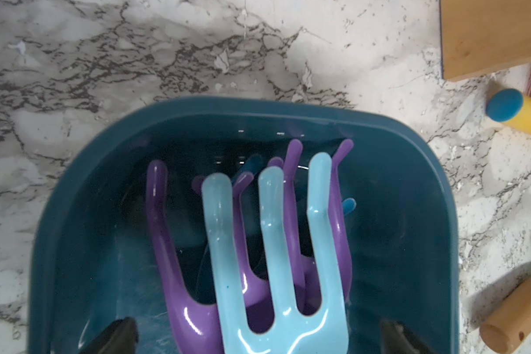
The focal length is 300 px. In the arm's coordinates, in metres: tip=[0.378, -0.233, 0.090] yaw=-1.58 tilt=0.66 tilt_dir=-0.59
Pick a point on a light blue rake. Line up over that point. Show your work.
Light blue rake: pixel (277, 309)
Spot straight below the gripper: (239, 316)
Error right in the image: about 0.015 m
Error up in the image: about 0.000 m
Image right, in the arm's axes = (cos(yaw), sin(yaw)) = (cos(-1.58), sin(-1.58)) = (-0.009, -1.000)
Image up, in the arm's axes = (-sin(yaw), cos(yaw)) = (1.000, -0.009)
Move = error right * image right + error up * image up = 0.015 * (-0.009, -1.000) + 0.000 * (1.000, -0.009) = (0.000, -0.015) m
New position = tip + move = (0.378, -0.233) + (0.000, -0.015) = (0.378, -0.248) m
Distance to move = sqrt(0.000^2 + (-0.015)^2) = 0.015 m
Lined up before moving (within 0.02 m)? 0.015 < 0.02, so yes
